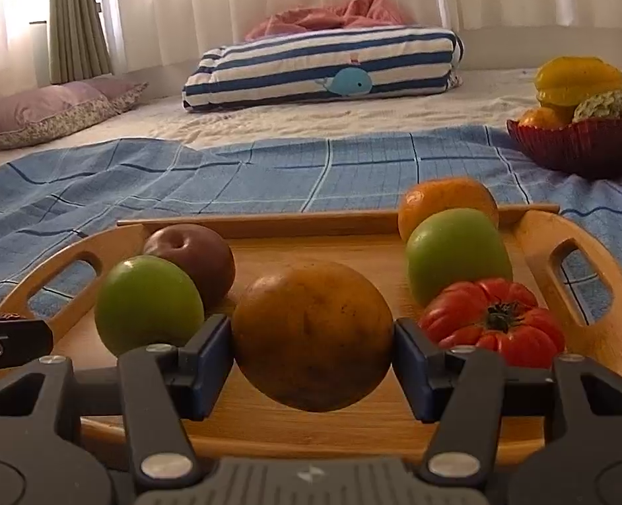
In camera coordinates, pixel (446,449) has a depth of 6.3 cm.
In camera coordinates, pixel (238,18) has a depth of 157.5 cm.
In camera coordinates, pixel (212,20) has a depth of 160.2 cm.
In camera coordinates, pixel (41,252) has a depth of 41.0 cm.
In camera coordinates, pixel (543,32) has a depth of 141.7 cm.
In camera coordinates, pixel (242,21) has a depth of 158.1 cm.
